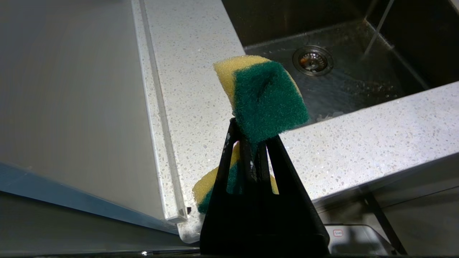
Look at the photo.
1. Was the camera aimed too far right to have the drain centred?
no
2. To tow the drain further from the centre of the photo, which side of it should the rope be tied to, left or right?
right
